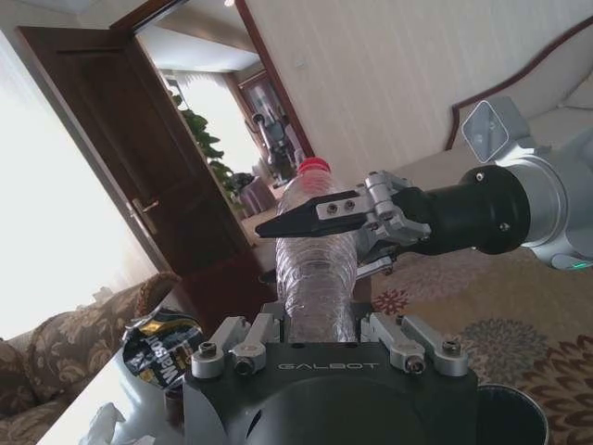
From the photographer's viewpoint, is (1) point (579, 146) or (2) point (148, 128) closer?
(1) point (579, 146)

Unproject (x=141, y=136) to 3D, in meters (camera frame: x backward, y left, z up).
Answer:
(-2.264, 0.973, 0.559)

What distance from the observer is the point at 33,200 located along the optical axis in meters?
2.259

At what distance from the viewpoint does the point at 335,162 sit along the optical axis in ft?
8.110

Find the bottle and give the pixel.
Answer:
(314, 269)

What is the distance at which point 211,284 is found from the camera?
0.817 meters

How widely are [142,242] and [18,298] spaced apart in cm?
90.7

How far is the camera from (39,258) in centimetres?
249.9

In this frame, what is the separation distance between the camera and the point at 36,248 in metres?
2.504

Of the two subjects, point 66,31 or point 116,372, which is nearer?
point 116,372

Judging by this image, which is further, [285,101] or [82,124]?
[285,101]

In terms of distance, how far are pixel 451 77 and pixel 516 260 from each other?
3.765 ft

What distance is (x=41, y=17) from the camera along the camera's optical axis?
6.843 ft

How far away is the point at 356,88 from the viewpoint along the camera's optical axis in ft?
7.411

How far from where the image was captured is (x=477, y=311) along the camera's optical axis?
58.63 inches

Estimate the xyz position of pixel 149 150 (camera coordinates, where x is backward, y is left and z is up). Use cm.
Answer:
(-229.1, 93.0, 47.7)

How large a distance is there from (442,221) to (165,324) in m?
0.352

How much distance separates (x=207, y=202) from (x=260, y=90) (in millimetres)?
2606
